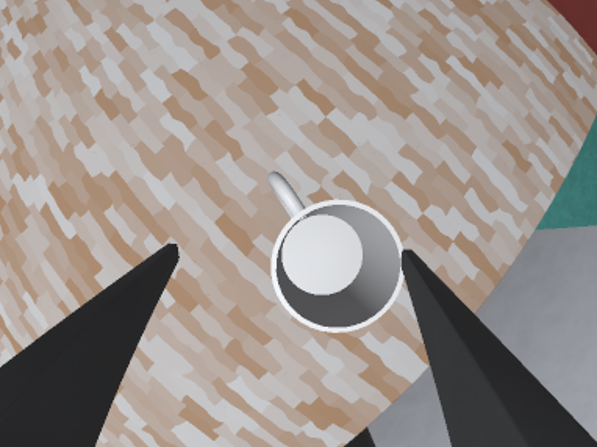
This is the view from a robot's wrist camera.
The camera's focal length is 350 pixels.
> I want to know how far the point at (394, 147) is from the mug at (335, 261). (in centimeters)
12.1
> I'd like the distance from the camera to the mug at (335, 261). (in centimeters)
30.6
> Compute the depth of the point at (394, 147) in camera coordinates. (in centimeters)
31.5
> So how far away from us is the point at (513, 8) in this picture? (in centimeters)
32.4
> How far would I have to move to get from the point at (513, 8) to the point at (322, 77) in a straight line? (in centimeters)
28.8
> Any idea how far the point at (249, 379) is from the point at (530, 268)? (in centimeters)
80.2
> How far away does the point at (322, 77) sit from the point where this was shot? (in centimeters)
31.5
